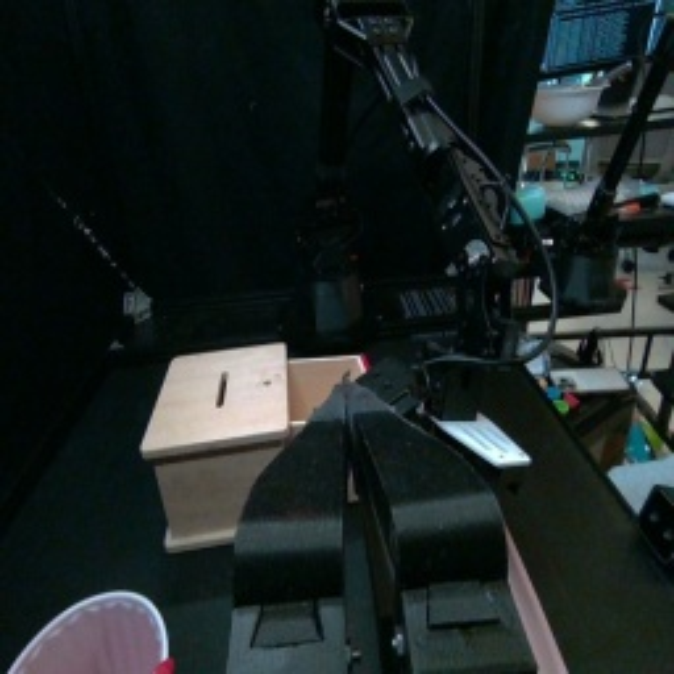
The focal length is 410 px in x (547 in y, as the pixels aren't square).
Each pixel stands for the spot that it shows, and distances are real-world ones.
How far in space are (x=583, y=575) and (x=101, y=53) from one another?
1.026 m

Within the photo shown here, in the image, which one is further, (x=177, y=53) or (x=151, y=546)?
(x=177, y=53)

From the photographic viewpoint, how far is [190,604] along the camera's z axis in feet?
1.379

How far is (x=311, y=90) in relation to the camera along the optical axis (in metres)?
0.877

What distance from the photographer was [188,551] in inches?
18.54

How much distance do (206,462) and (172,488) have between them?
0.152 feet

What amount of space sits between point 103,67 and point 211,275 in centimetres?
38.0

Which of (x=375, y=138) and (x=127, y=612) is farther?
(x=375, y=138)

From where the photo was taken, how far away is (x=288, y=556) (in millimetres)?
70

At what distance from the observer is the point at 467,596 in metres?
0.072

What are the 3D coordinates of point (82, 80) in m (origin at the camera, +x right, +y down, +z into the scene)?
(-0.508, -0.388, 0.811)

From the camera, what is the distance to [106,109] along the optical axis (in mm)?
850

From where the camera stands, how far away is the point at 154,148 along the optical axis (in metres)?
0.891

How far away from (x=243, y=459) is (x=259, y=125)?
0.636 m

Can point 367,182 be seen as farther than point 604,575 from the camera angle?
Yes

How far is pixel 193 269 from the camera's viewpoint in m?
0.986

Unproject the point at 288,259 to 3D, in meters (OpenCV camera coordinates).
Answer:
(-0.121, -0.146, 0.996)

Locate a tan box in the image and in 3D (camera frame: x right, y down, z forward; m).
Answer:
[227, 435], at (-0.116, 0.075, 0.434)
